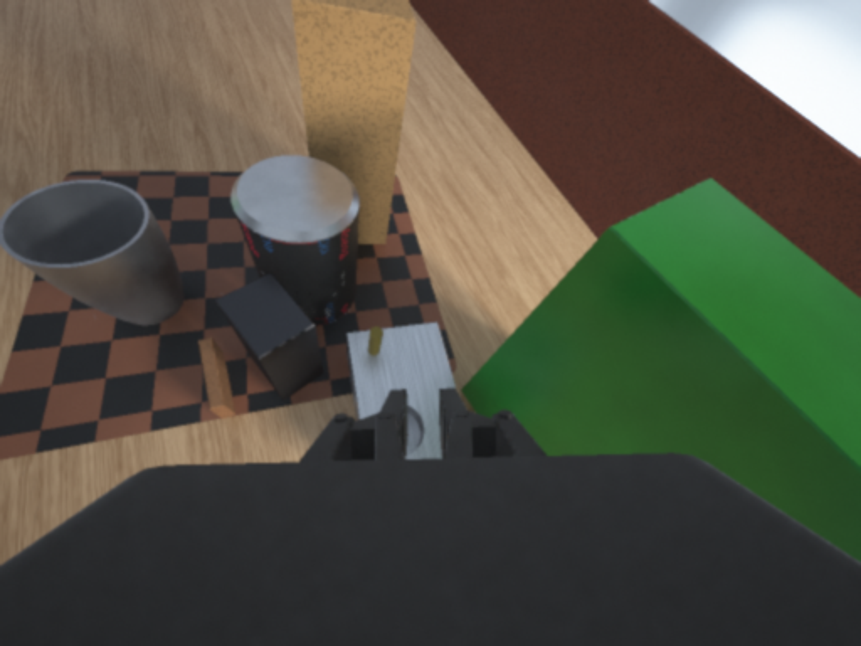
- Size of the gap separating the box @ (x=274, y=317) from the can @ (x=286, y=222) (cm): 0.6
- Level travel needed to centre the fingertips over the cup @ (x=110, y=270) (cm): 22.2
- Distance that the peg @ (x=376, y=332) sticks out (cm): 2.8
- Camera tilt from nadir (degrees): 32
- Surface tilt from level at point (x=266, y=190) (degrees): 0
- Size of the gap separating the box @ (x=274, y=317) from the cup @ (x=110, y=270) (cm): 5.6
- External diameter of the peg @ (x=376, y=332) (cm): 0.9
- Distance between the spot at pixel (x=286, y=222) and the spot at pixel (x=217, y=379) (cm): 11.5
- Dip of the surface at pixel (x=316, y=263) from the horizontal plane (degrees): 90
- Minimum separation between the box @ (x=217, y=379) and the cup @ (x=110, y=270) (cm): 3.9
